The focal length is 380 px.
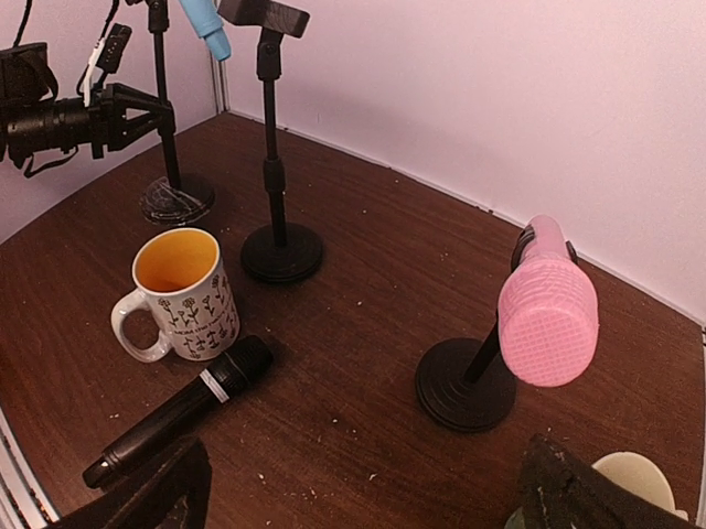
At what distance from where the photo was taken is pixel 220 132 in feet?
2.453

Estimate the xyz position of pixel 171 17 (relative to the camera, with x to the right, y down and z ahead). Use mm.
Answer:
(-407, -533, 622)

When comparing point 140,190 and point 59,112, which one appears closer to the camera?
point 59,112

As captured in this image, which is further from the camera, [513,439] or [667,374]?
[667,374]

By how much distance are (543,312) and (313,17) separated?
69.1cm

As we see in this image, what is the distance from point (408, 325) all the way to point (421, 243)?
0.486 feet

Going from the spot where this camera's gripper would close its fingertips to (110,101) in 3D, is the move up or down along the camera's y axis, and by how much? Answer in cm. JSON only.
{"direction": "up", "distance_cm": 22.6}

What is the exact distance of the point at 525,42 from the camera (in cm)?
43.7

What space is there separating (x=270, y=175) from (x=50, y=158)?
20.38 inches

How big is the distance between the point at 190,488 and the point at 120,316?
0.884ft

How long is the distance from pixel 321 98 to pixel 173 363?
56.6 cm

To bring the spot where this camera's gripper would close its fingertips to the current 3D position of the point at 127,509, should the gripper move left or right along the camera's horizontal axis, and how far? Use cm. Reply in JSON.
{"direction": "left", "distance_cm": 4.9}

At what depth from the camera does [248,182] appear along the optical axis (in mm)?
616

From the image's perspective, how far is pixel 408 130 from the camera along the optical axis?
636 millimetres

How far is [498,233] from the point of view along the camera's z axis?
56.5 centimetres

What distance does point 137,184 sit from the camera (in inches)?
23.64

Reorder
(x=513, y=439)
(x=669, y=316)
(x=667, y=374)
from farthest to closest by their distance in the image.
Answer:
1. (x=669, y=316)
2. (x=667, y=374)
3. (x=513, y=439)

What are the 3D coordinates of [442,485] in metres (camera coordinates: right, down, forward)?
(0.079, 0.209, 0.301)

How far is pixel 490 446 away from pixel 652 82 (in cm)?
50.7

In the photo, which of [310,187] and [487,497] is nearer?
[487,497]

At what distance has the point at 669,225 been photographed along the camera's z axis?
17.43 inches

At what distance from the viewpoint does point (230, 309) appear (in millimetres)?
363

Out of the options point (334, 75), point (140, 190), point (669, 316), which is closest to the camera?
point (669, 316)

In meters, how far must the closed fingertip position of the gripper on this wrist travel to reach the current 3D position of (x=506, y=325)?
0.070

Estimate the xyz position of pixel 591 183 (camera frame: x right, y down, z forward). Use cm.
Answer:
(36.1, -12.1, 49.4)

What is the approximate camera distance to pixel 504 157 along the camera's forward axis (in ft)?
1.839

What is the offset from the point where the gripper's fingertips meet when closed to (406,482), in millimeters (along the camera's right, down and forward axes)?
(42, 149, 211)
